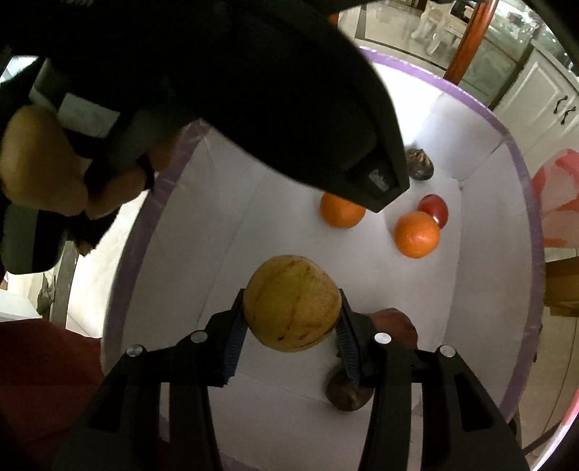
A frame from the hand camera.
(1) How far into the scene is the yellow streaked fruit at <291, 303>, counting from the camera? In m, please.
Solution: approximately 0.085 m
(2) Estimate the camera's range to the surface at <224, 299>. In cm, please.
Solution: approximately 18.8 cm
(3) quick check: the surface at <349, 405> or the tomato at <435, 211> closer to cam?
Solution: the surface at <349, 405>
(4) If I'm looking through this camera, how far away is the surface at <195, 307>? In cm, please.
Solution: approximately 17.1 cm
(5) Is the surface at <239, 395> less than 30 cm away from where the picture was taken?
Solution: yep
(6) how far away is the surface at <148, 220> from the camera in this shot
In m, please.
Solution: approximately 0.097 m
